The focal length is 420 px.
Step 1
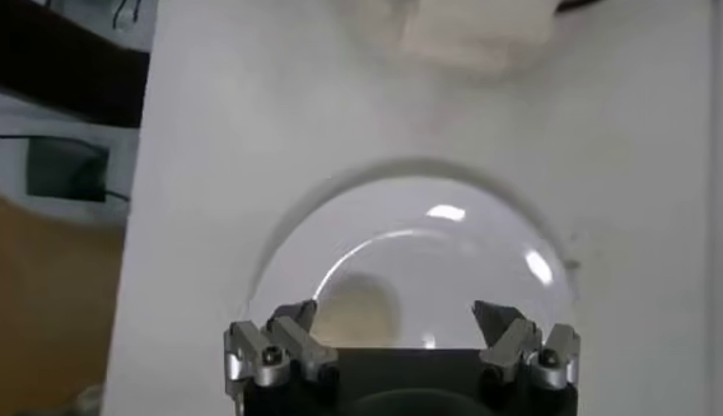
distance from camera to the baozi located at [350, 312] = 39.3 centimeters.
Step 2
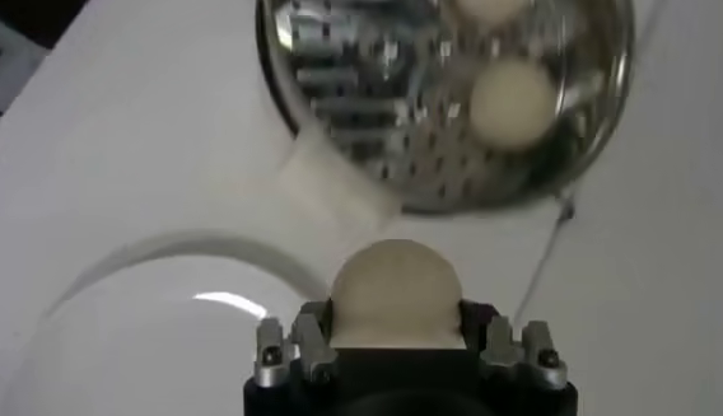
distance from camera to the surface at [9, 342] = 39.7 centimeters.
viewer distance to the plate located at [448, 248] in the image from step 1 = 39.4 centimeters.
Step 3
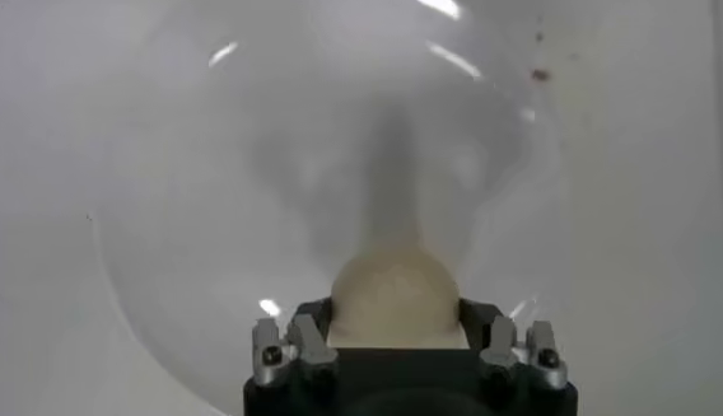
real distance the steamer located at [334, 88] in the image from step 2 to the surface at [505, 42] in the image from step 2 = 16.8 centimeters.
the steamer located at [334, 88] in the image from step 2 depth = 33.9 centimeters.
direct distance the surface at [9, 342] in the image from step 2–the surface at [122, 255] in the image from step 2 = 12.1 centimeters.
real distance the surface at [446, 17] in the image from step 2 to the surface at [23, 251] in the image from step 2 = 44.9 centimeters.
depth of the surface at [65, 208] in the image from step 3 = 29.4 centimeters.
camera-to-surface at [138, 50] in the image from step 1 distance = 95.2 centimeters.
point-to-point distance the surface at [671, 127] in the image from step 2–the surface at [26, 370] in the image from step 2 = 76.6 centimeters.
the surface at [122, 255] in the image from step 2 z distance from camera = 42.5 centimeters.
